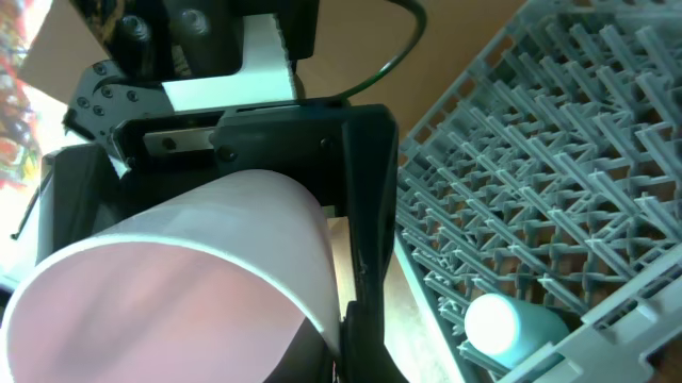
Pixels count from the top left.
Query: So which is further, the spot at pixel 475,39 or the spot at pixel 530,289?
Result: the spot at pixel 475,39
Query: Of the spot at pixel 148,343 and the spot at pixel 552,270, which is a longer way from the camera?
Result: the spot at pixel 552,270
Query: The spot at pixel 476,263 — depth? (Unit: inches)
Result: 18.7 in
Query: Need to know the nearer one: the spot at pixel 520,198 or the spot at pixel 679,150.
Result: the spot at pixel 679,150
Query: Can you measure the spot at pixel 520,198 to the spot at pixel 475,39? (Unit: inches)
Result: 18.1 in
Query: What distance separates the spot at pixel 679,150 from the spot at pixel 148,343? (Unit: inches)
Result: 19.2 in
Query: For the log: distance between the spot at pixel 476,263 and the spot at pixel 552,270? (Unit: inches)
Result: 3.8 in
